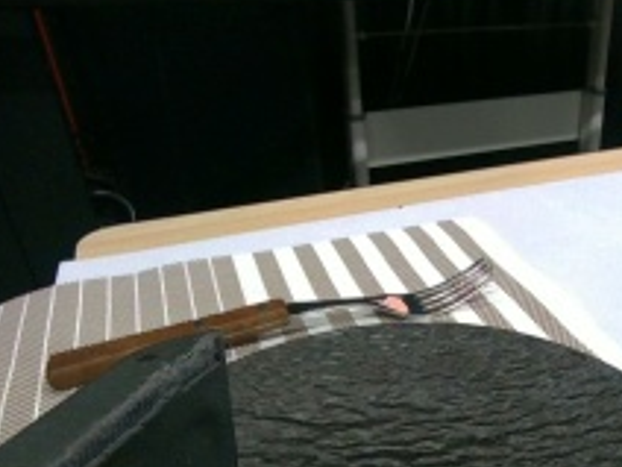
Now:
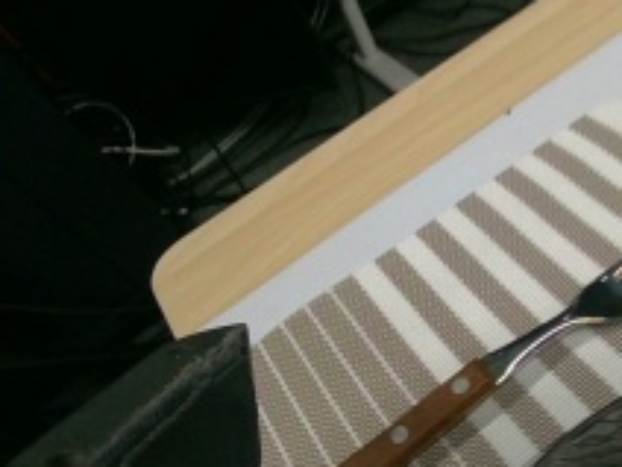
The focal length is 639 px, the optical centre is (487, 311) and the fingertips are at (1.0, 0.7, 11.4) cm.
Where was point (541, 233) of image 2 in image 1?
[377, 264]
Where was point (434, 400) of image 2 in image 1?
[236, 313]
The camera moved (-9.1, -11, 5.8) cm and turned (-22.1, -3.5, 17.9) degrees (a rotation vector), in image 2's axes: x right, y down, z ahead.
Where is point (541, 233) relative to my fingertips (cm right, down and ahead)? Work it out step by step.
In image 1: (377, 264)
Lens distortion: small
Corrected for the turn = (377, 264) rotated by (22.1, 3.5, -17.9) degrees = (357, 37)
Parallax in y = 37 - 233 = -196 px
Pixels from centre = 37 - 311 = -274 px
Depth = (focal length · move down - pixels from centre · move ahead) / parallax = (639 · (-11) - (-274) · 5.8) / (-196) = (-7029 - (-1589.2)) / (-196) = -5439.8 / (-196) = 27.8 cm
Right of the camera = (x - centre x) · depth / focal length = (541 - 487) · 27.8 / 639 = 2.3 cm
Down from the camera = (y - centre y) · depth / focal length = (233 - 311) · 27.8 / 639 = -3.4 cm
Offset = (right, down, depth) - fingertips = (2.3, -3.4, 27.8) - (1.0, 0.7, 11.4) = (1.3, -4.1, 16.4) cm
If I closed now, would that point be between the fingertips? no
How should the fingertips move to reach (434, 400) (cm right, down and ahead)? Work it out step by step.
In image 1: (236, 313)
Lens distortion: small
Corrected for the turn = (236, 313) rotated by (22.1, 3.5, -17.9) degrees = (242, 138)
Parallax in y = 138 - 400 = -262 px
Pixels from centre = 138 - 311 = -173 px
Depth = (focal length · move down - pixels from centre · move ahead) / parallax = (639 · (-11) - (-173) · 5.8) / (-262) = (-7029 - (-1003.4)) / (-262) = -6025.6 / (-262) = 23.0 cm
Right of the camera = (x - centre x) · depth / focal length = (434 - 487) · 23.0 / 639 = -1.9 cm
Down from the camera = (y - centre y) · depth / focal length = (400 - 311) · 23.0 / 639 = 3.2 cm
Offset = (right, down, depth) - fingertips = (-1.9, 3.2, 23.0) - (1.0, 0.7, 11.4) = (-2.9, 2.5, 11.6) cm
If I closed now, would that point be between the fingertips? no
